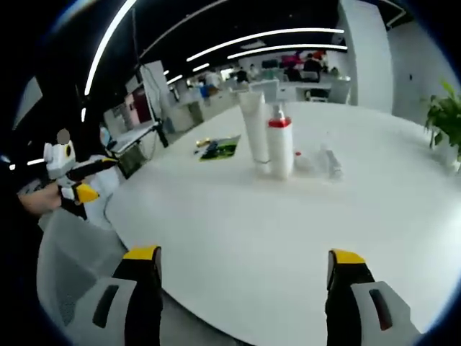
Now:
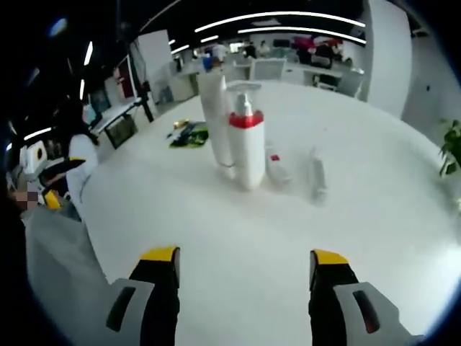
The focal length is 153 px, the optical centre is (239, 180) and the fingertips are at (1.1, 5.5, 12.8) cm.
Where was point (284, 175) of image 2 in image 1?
[309, 163]
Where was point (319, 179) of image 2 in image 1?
[333, 163]
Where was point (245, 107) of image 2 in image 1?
[279, 114]
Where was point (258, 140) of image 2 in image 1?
[288, 138]
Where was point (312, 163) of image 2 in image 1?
[326, 153]
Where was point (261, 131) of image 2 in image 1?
[290, 131]
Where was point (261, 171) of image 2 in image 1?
[291, 162]
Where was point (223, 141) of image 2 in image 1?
[262, 142]
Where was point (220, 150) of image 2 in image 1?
[259, 150]
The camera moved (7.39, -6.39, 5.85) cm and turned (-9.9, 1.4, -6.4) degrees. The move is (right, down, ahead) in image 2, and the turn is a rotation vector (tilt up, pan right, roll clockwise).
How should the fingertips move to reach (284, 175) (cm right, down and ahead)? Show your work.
Same point in image 1: (309, 163)
Lens distortion: small
With the camera's turn undone = (309, 163) rotated by (9.9, -1.4, 6.4) degrees = (310, 144)
Parallax in y = 144 - 175 = -31 px
Pixels from centre = 144 - 180 = -36 px
Depth = (focal length * move down - pixels from centre * move ahead) / parallax = (153 * (-6.39) - (-36) * 5.85) / (-31) = (-977.67 - (-210.6)) / (-31) = -767.07 / (-31) = 24.7 cm
Right of the camera: about 7.4 cm
Down from the camera: about -0.9 cm
From the fingertips = (right, down, depth) - fingertips = (7.4, -0.9, 24.7) - (1.1, 5.5, 12.8) = (6.3, -6.4, 11.9) cm
Is that point where the fingertips would close? no
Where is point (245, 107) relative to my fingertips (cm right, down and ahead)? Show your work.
Same point in image 1: (279, 114)
Lens distortion: too large to triangulate
Depth by eye: about 16.5 cm
Right of the camera: about 0.7 cm
Down from the camera: about -8.6 cm
From the fingertips = (right, down, depth) - fingertips = (0.7, -8.6, 16.5) - (1.1, 5.5, 12.8) = (-0.4, -14.1, 3.7) cm
Is that point where the fingertips would close? no
